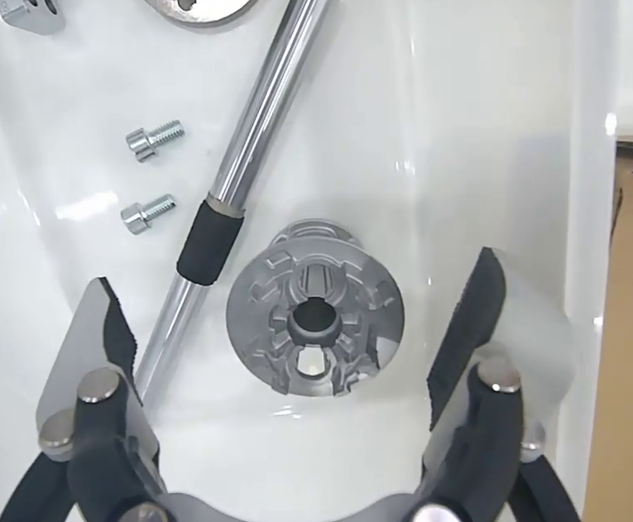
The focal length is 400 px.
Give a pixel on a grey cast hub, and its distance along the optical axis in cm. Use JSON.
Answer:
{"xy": [313, 318], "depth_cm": 11.6}

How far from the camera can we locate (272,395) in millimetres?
212

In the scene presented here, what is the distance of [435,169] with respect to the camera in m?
0.166

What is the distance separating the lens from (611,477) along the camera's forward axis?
0.748 ft

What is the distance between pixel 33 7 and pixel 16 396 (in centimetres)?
19.9

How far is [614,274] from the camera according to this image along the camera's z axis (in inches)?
7.22

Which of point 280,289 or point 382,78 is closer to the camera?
point 280,289

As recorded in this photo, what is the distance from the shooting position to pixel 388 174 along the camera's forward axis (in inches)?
6.60

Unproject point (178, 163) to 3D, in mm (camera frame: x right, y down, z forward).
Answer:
(-60, -41, 166)

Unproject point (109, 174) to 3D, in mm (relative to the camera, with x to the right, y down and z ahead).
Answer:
(-91, -37, 168)

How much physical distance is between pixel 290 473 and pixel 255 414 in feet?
0.148

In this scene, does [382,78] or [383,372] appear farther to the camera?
[383,372]

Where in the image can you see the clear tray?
[591, 55]

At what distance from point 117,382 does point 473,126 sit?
15.4 cm

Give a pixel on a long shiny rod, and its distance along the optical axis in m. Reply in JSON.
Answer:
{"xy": [240, 173], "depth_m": 0.160}

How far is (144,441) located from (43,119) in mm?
148

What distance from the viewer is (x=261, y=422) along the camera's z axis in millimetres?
217

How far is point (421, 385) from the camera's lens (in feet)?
0.678

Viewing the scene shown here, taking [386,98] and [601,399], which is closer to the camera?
[386,98]

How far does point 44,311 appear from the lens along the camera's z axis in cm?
19.4
